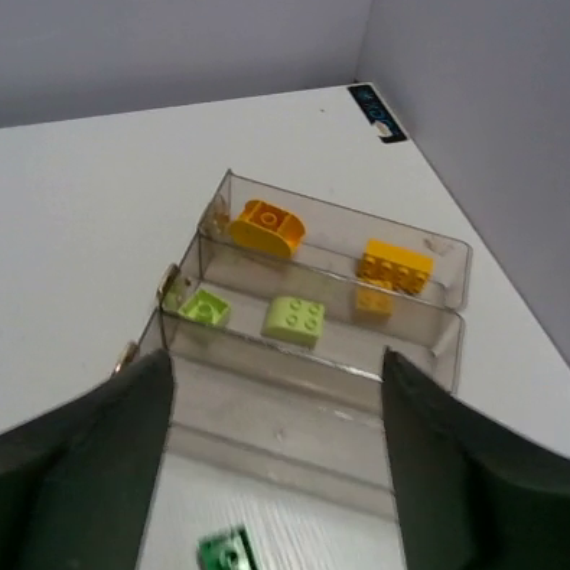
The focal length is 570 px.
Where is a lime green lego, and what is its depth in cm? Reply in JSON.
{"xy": [295, 321], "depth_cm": 47.8}
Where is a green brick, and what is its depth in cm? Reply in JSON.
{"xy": [224, 553], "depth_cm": 36.7}
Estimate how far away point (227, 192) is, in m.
0.512
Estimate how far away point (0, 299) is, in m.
0.476
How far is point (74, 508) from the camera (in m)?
0.084
